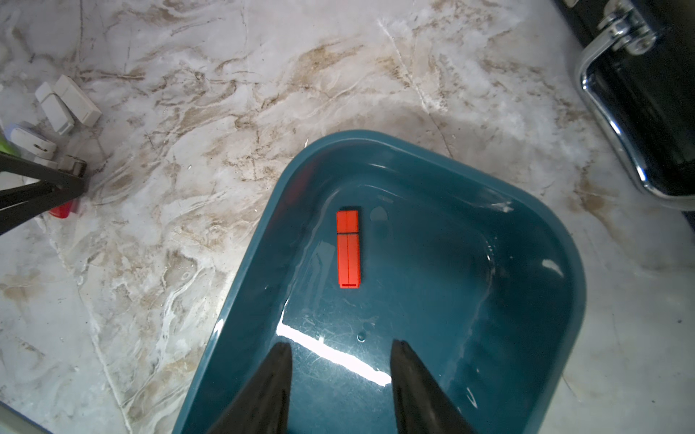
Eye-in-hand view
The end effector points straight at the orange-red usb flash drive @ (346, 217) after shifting 1 mm right and 3 mm up.
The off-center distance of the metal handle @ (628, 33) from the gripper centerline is 162 mm right.
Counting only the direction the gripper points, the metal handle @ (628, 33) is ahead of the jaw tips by 107 mm.
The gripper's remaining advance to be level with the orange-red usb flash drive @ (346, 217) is 104 mm.
